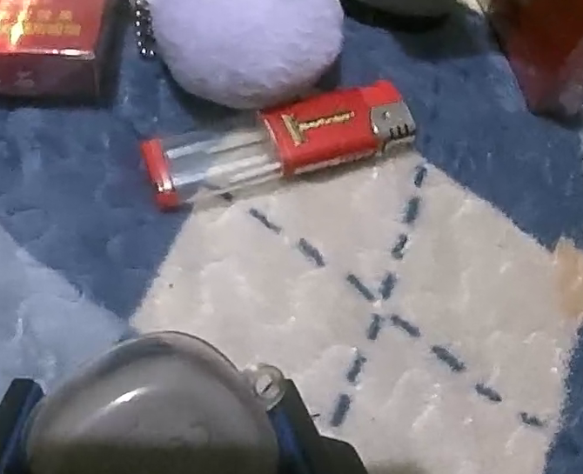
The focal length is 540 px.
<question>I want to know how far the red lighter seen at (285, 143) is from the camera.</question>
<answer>0.138 m</answer>
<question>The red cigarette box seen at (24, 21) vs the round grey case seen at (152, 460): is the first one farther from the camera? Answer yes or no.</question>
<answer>Yes</answer>
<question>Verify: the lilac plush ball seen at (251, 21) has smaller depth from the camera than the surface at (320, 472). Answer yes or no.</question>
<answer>No</answer>
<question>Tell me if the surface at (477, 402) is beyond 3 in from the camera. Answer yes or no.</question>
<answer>Yes</answer>
